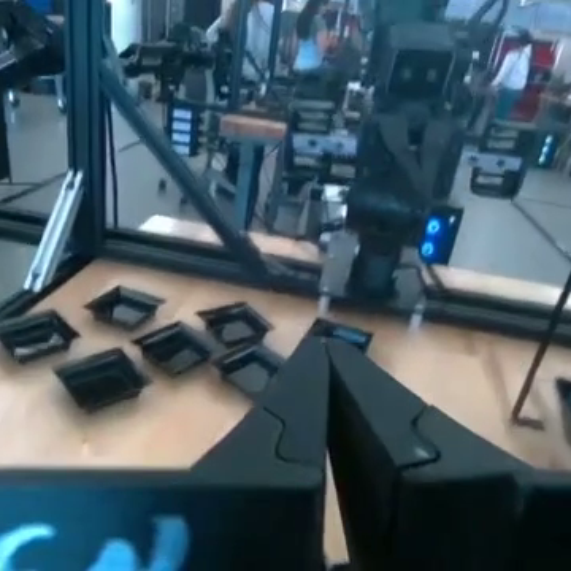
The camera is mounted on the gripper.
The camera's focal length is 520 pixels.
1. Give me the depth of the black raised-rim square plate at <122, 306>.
52.6 centimeters
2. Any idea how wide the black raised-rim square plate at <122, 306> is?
6.2 centimeters
